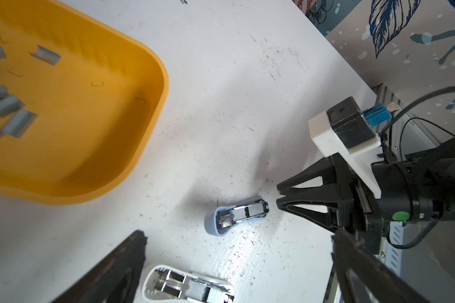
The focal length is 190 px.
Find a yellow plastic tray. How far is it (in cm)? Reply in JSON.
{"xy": [96, 98], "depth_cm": 23.3}
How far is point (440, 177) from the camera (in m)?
0.18
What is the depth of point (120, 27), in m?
0.28
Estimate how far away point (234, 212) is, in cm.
23.8
